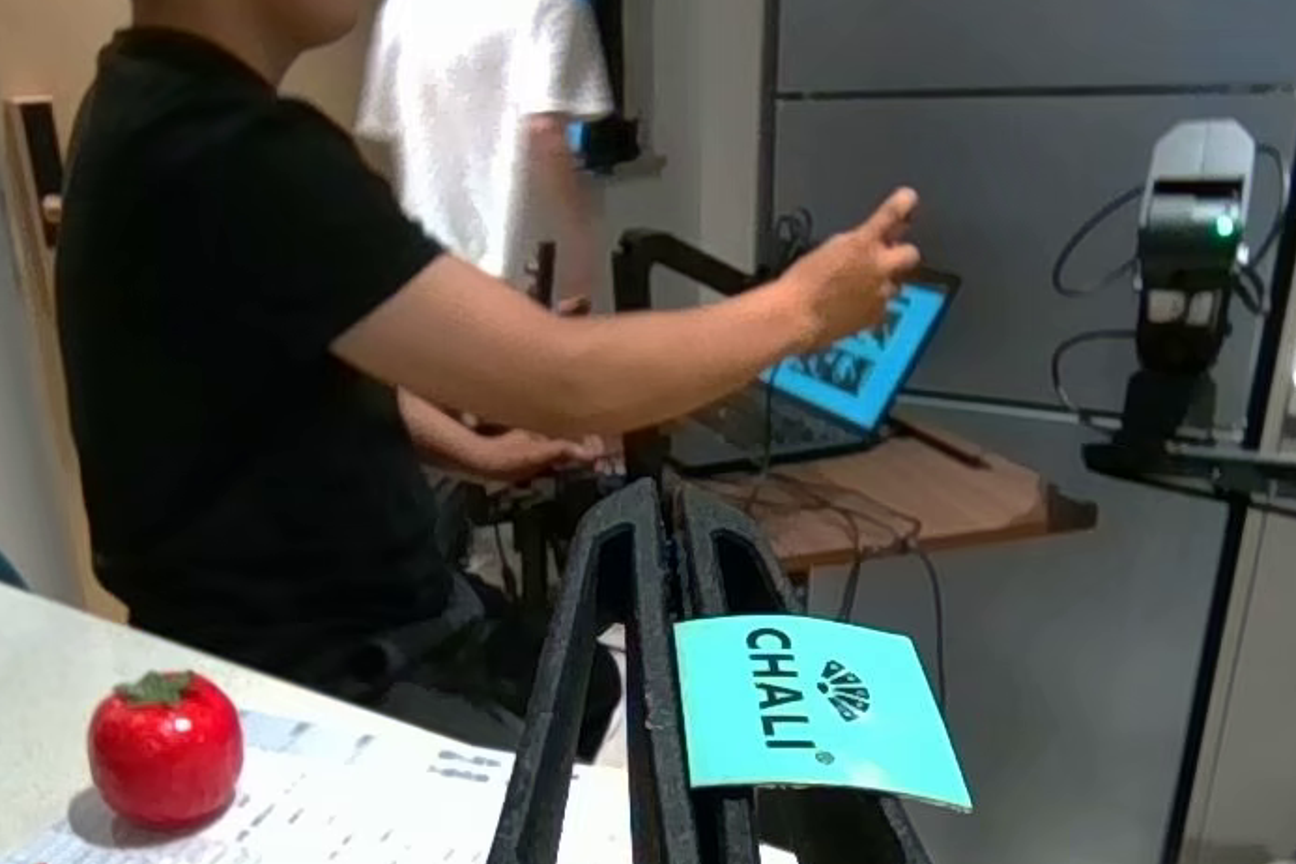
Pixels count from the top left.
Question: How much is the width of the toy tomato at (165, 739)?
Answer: About 72 millimetres across.

